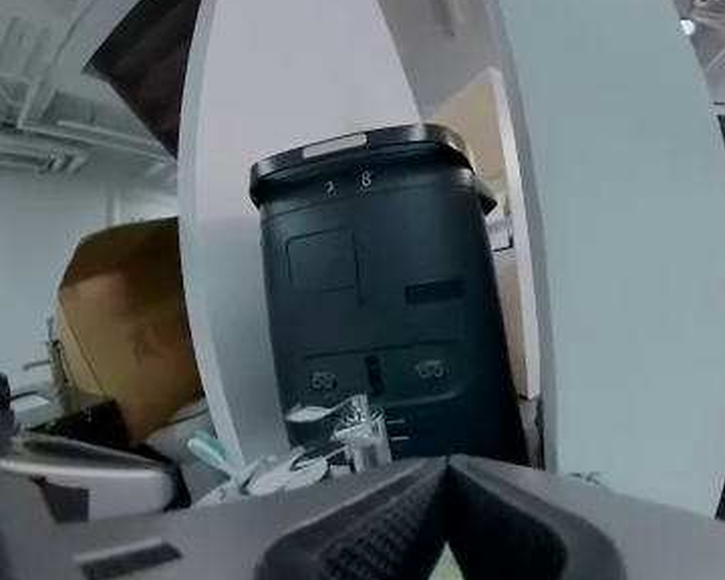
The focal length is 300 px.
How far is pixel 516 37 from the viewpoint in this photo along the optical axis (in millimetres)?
238

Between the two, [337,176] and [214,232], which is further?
[214,232]

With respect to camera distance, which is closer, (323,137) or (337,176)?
(337,176)

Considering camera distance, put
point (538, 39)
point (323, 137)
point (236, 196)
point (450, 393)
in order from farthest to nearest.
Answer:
point (323, 137) > point (236, 196) > point (450, 393) > point (538, 39)

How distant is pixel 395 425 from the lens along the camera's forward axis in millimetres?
606

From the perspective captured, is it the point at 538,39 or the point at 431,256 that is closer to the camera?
the point at 538,39

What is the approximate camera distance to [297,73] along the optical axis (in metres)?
1.214

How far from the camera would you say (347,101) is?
1.629 meters

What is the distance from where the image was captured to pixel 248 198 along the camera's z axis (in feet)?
3.129

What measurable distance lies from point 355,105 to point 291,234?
1439 millimetres

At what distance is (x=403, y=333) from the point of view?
60.2 cm

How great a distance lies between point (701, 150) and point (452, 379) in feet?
1.800

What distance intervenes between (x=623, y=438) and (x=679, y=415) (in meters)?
0.064

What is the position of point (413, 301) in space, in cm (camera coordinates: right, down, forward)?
(10.1, 2.2, 59.8)

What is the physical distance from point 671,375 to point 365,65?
2.408 m

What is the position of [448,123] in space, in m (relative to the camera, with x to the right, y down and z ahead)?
(0.507, -1.087, 1.791)

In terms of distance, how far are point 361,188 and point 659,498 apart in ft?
2.283

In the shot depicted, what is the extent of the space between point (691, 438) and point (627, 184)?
27.1 centimetres

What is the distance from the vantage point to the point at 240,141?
93.3 centimetres

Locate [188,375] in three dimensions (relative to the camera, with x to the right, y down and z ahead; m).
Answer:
(-0.586, 0.270, 0.971)

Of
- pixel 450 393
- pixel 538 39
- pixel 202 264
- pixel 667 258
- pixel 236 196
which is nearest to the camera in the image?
pixel 667 258

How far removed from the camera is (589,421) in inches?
8.89

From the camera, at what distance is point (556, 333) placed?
24.0cm
